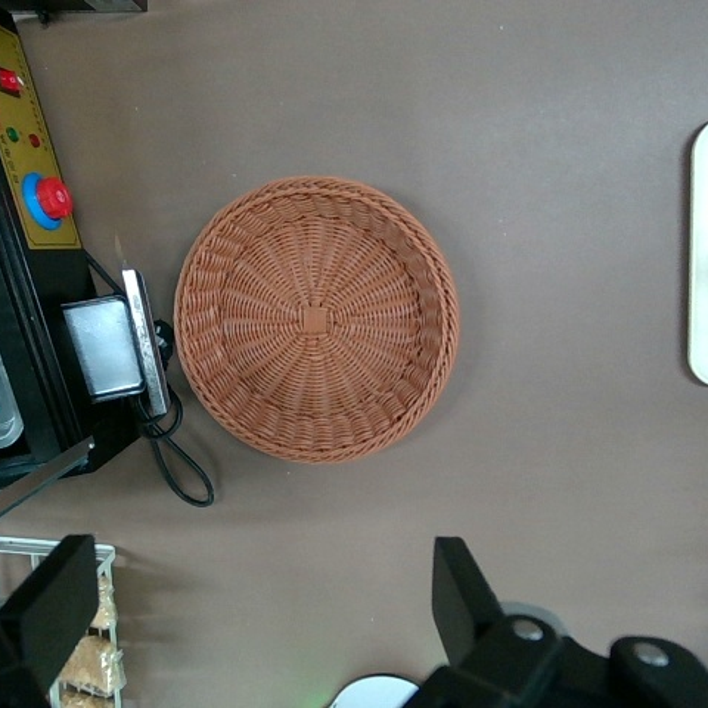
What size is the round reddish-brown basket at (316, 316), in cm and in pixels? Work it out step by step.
True size: about 28.9 cm
Opposite edges: (317, 177), (317, 462)
Size in the image = 462 - 177 = 285 px
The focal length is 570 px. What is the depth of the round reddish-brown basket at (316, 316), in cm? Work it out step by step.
Distance = focal length * true size / size in the image = 570 * 28.9 / 285 = 57.8 cm
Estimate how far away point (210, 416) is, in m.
0.675
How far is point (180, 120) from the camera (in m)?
0.611
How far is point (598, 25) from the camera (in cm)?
53.8
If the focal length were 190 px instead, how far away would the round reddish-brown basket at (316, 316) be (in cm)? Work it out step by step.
Distance = focal length * true size / size in the image = 190 * 28.9 / 285 = 19.3 cm
